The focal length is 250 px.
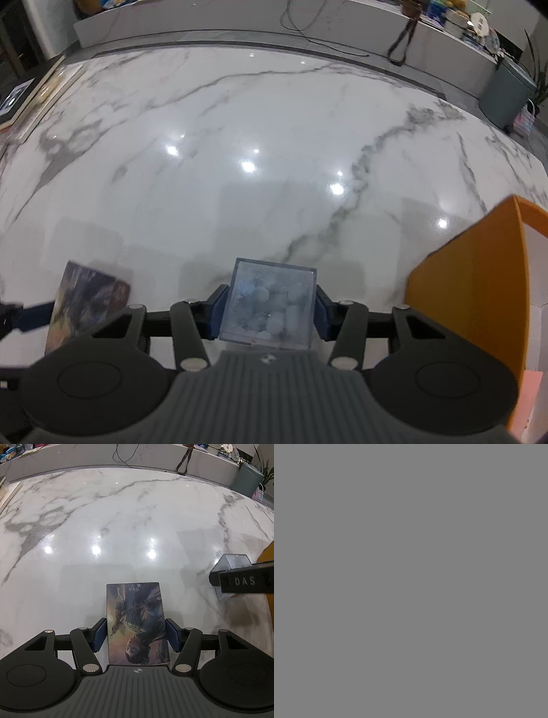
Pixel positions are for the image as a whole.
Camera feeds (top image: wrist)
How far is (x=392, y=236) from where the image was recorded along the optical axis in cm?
19.7

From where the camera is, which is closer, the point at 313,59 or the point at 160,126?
the point at 160,126

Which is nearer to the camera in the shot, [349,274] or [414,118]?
[349,274]

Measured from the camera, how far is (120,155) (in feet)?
0.767

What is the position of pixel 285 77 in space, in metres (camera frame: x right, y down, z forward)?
(0.020, -0.199, 0.292)

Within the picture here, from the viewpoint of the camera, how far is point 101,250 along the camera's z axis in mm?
188

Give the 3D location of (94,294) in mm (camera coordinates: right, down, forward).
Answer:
(-124, 46, 148)

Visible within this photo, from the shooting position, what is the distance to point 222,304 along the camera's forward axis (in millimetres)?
117

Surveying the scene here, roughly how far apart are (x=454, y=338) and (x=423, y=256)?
15.1cm

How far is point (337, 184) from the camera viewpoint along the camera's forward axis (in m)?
0.217

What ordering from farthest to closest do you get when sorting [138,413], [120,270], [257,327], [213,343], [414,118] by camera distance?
1. [414,118]
2. [120,270]
3. [213,343]
4. [257,327]
5. [138,413]

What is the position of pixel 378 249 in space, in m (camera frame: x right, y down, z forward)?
(0.087, 0.015, 0.192)

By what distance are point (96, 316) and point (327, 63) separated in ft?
1.328

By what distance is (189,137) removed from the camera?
24.2 centimetres

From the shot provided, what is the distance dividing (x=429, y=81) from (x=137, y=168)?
1523 millimetres

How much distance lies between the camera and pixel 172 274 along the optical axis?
0.182 metres

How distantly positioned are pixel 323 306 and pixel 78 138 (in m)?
0.344

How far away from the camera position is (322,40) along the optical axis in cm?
116.0

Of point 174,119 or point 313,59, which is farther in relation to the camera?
point 313,59

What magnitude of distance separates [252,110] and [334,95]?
0.104 metres

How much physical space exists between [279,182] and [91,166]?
0.208m

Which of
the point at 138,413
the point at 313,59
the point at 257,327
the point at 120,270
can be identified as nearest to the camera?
the point at 138,413

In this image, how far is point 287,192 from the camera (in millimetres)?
213
